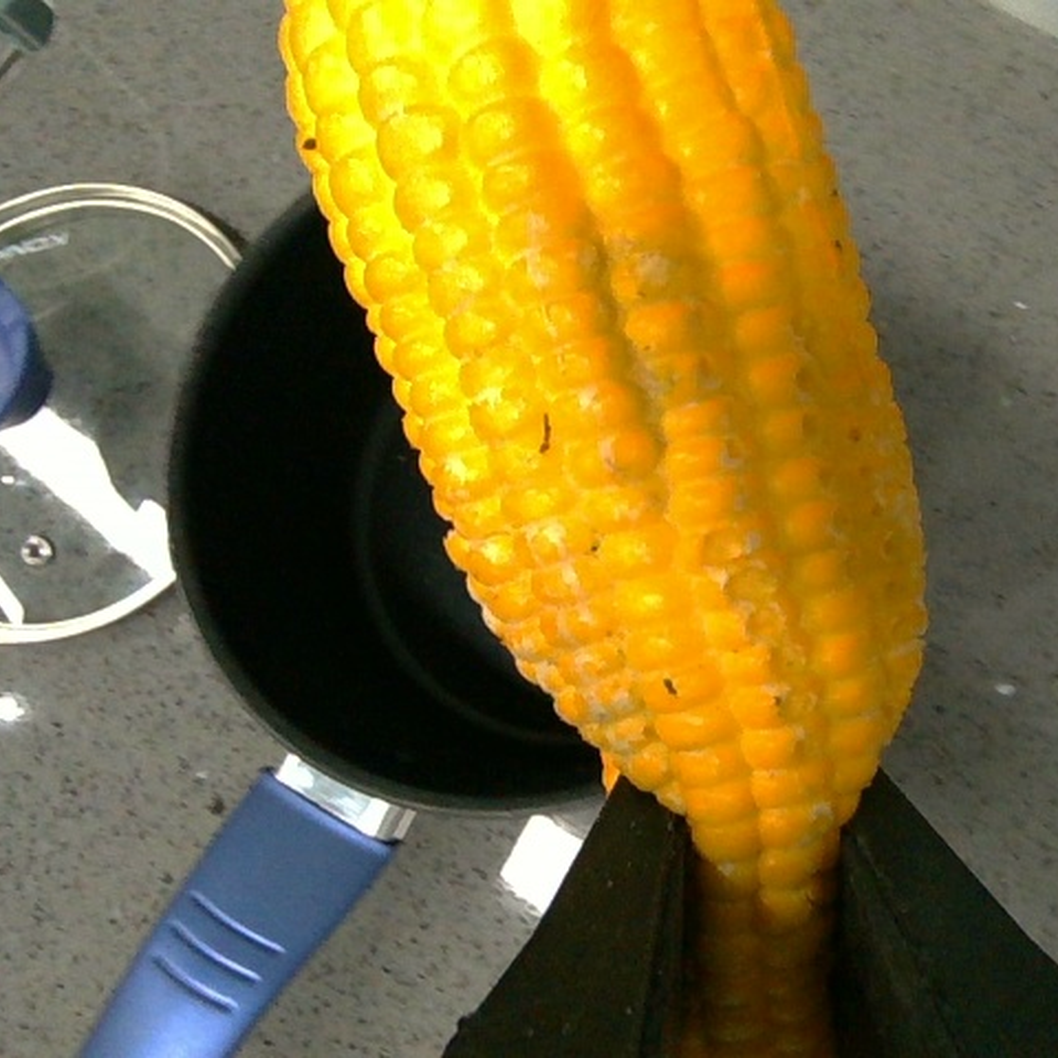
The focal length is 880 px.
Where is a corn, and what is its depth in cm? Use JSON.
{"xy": [585, 210], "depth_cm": 6.7}
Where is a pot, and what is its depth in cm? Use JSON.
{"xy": [333, 611], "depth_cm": 26.3}
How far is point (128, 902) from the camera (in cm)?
28.2
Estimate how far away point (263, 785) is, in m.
0.202
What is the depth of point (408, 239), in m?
0.072
